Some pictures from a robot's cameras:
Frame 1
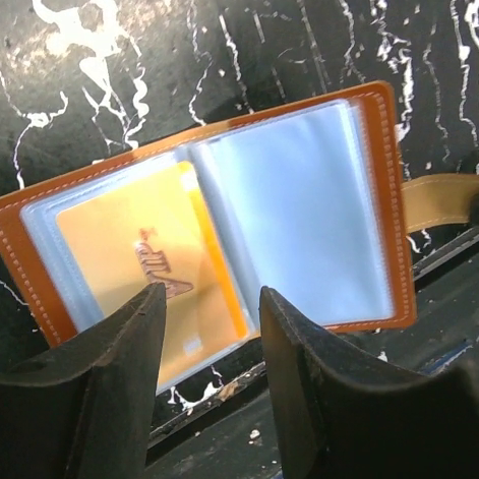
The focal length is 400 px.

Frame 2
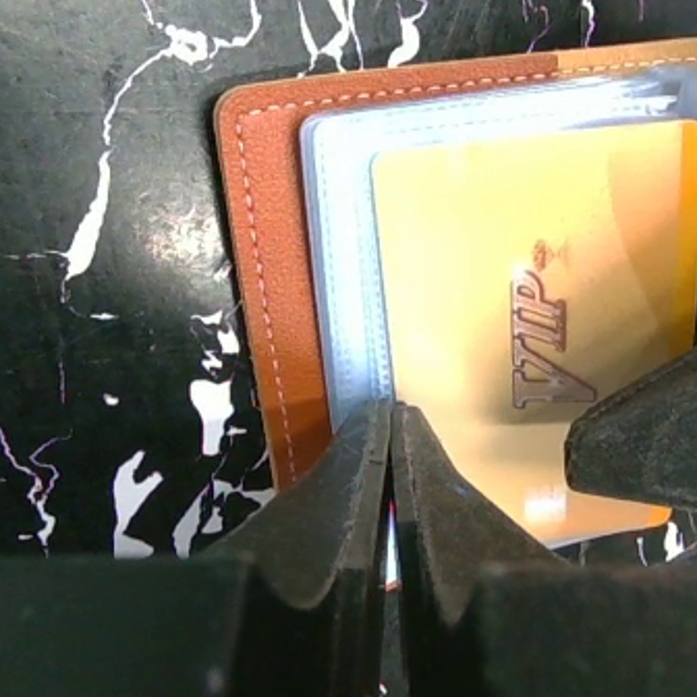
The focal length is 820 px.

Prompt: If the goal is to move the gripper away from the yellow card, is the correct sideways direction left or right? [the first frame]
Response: right

